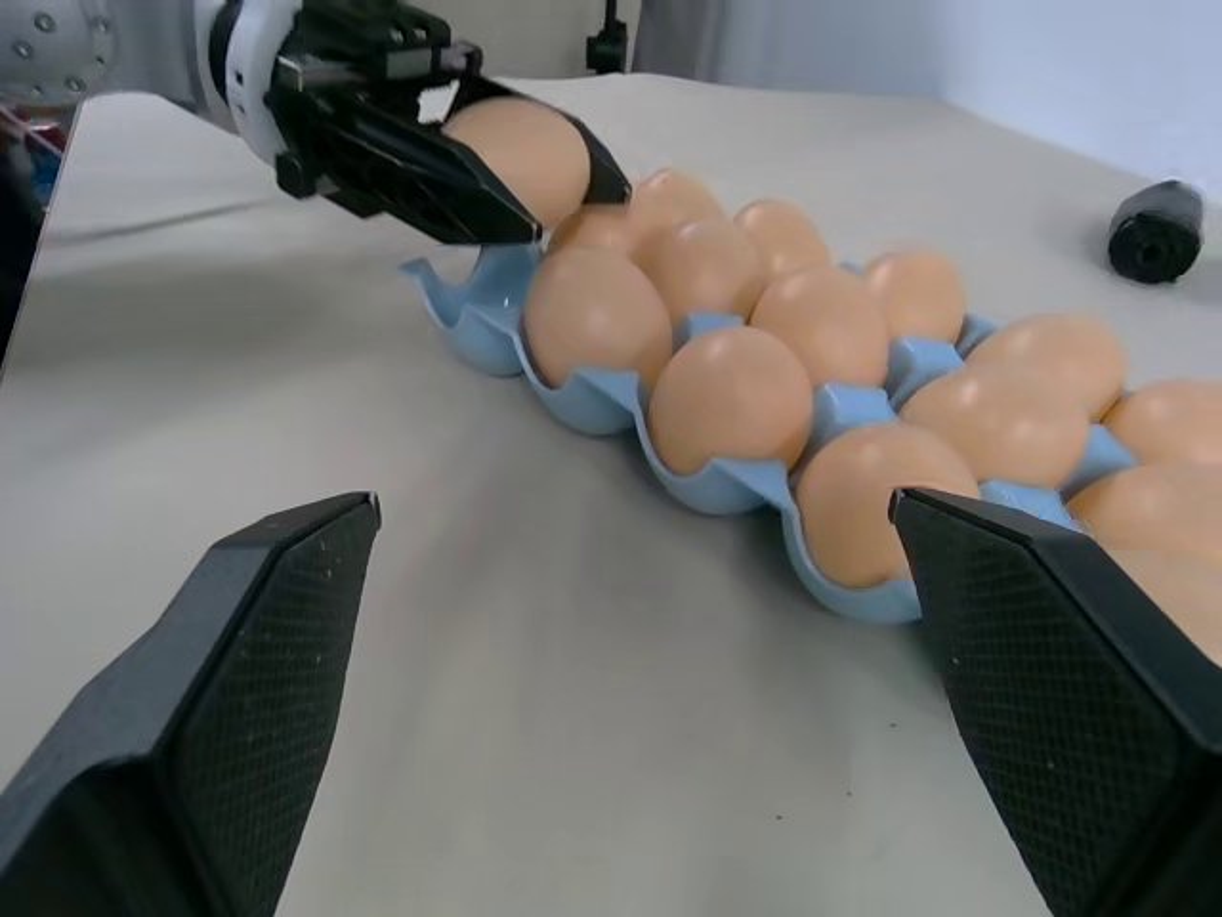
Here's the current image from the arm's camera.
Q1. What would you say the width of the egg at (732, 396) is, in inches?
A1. 1.6

